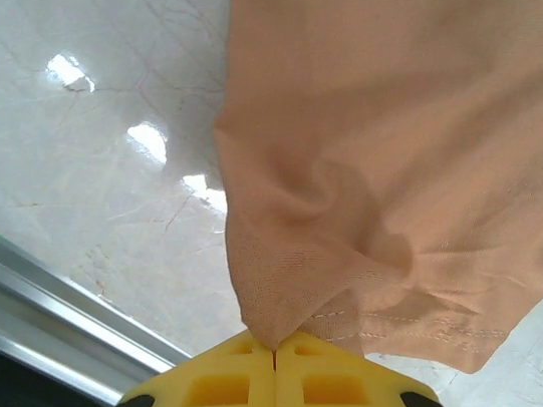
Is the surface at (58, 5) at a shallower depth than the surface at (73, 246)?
Yes

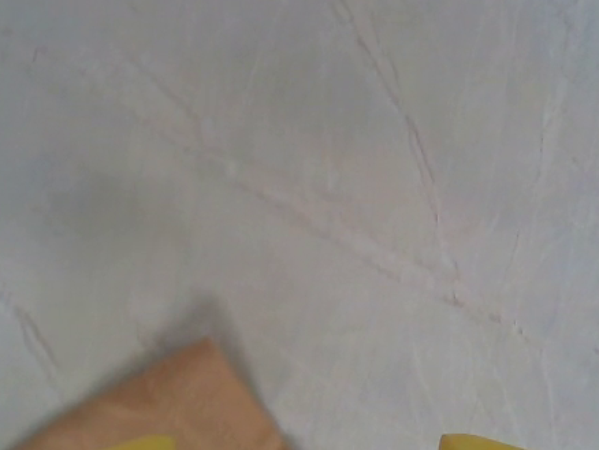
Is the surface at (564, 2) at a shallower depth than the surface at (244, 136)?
No

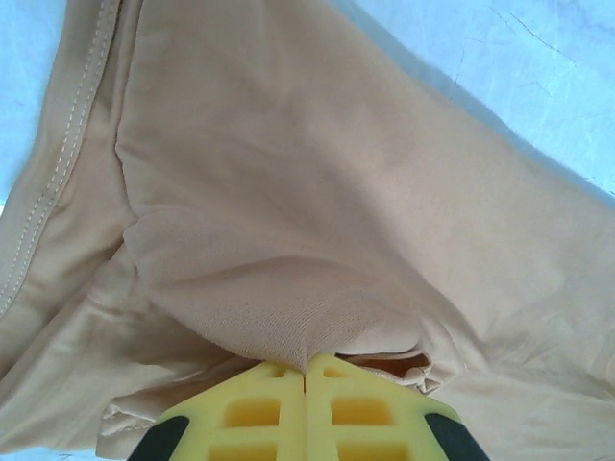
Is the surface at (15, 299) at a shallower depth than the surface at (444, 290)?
Yes

